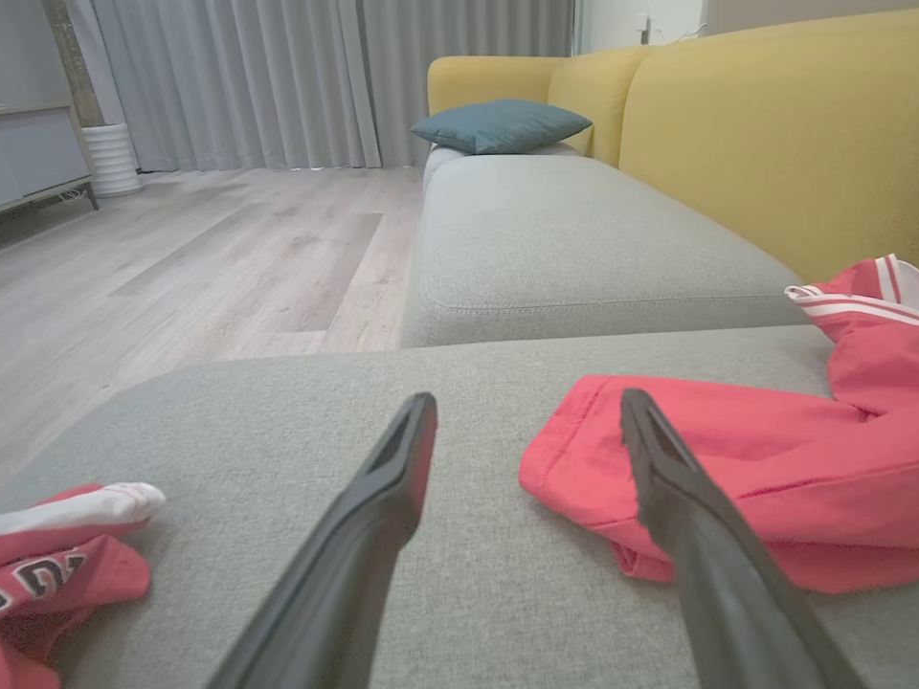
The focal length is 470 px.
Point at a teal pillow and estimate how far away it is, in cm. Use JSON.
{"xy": [510, 125], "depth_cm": 153.0}
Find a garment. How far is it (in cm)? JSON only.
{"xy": [16, 570], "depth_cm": 14.9}
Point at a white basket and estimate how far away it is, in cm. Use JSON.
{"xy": [115, 180], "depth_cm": 250.3}
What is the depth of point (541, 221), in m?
0.75
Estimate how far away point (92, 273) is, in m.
1.55
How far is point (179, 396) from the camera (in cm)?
34.2
